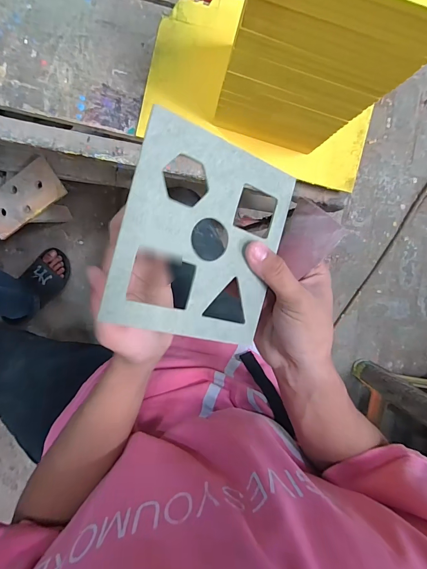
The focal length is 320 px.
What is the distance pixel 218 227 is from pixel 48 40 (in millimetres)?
394

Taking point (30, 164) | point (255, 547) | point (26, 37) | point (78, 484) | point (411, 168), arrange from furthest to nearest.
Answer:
point (411, 168)
point (30, 164)
point (26, 37)
point (78, 484)
point (255, 547)

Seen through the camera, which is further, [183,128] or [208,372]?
[208,372]

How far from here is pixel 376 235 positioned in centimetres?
120.2

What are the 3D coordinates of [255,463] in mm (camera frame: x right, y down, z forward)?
(34, 146, 270)

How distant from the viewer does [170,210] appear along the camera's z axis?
0.206 meters

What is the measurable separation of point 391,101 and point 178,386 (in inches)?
49.48

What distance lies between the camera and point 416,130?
1.188 m

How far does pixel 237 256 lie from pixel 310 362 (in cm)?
10.3

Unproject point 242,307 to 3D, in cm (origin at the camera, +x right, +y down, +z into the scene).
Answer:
(2.2, 1.7, 24.6)

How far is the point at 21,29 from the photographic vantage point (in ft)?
1.325

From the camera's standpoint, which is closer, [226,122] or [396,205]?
[226,122]

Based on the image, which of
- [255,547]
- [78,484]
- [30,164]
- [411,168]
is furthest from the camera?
[411,168]

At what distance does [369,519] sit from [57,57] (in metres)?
0.586

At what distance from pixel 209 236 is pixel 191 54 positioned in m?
0.348

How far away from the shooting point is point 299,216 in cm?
24.9

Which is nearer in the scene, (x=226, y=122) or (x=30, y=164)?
(x=226, y=122)

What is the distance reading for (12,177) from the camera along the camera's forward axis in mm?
687

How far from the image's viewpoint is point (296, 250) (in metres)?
0.252

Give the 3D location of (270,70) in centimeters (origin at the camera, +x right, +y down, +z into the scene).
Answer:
(5.1, -19.2, 29.2)

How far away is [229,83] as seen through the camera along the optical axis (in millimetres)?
332

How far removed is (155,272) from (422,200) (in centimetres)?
126.7

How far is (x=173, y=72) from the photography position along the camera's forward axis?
43.3 centimetres
